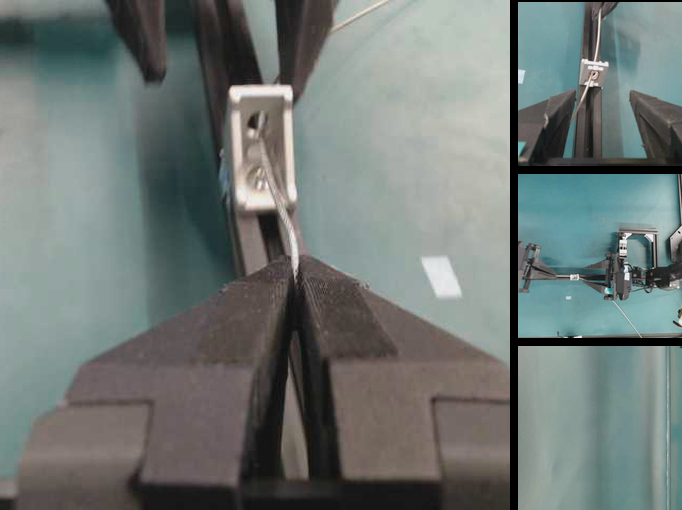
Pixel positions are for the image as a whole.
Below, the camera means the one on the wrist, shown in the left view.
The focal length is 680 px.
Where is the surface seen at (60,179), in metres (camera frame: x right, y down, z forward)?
(-0.074, -0.029, 0.257)

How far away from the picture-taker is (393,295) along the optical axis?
24.0 centimetres

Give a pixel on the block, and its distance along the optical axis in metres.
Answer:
(261, 150), 0.215 metres

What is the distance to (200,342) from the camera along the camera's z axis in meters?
0.075

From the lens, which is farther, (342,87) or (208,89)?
(342,87)

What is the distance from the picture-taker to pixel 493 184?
0.281 metres

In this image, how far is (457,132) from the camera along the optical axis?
300mm

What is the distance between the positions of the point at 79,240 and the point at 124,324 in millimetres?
95

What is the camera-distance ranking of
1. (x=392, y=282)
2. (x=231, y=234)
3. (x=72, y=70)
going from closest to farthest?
(x=231, y=234), (x=392, y=282), (x=72, y=70)

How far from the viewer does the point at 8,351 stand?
0.107 meters

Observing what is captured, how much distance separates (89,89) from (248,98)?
0.116 meters

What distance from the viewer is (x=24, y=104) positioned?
0.280 metres

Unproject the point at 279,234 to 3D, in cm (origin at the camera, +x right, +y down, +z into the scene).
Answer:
(0.8, -0.6, 20.8)

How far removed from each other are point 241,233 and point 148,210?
0.200 ft

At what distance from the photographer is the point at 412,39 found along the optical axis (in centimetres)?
34.2

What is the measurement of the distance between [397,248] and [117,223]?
0.343ft

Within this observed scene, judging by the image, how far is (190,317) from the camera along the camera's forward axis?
8.7 centimetres

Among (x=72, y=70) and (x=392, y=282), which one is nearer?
(x=392, y=282)
